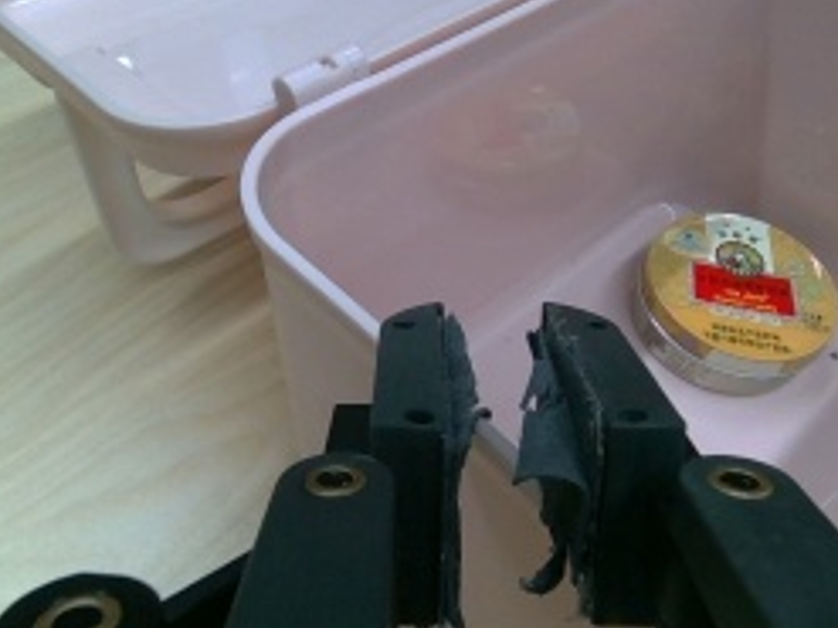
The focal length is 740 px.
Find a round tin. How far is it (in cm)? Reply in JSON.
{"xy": [737, 300], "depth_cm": 26.1}
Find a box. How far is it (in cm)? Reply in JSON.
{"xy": [819, 79], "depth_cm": 25.5}
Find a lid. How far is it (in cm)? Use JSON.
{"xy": [184, 18], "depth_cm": 24.1}
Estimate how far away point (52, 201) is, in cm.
30.2
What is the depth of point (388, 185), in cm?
17.9
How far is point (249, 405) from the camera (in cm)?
25.2
